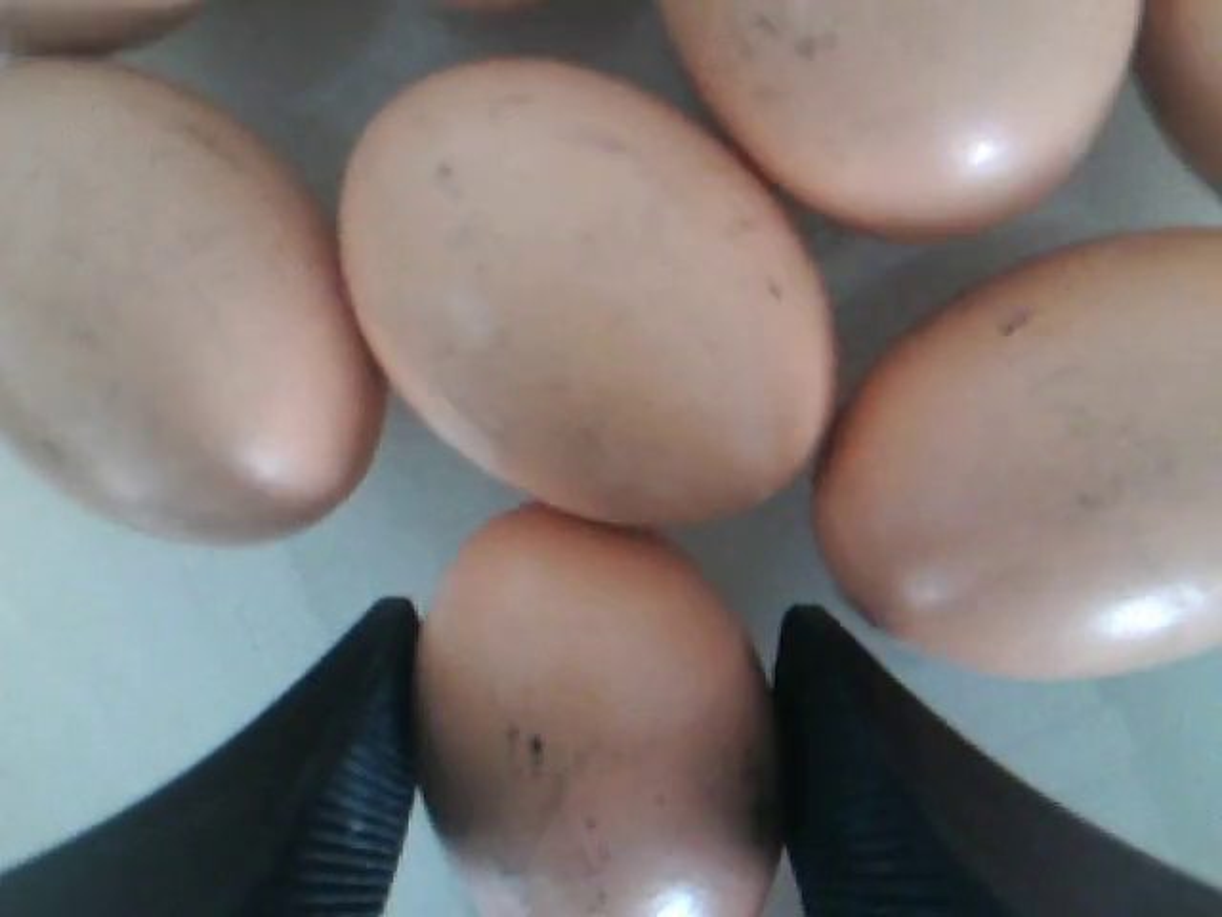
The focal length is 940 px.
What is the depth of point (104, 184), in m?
0.090
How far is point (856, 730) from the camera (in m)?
0.089
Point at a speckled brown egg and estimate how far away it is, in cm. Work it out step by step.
Location: (1020, 514)
Opposite edges: (1019, 268), (1019, 675)
Apparent span = 675 − 268 = 407 px
True span ≈ 4.0 cm
Depth = focal length × true span ÷ apparent span = 940 × 4.0 ÷ 407 = 9.2 cm
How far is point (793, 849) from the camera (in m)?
0.109
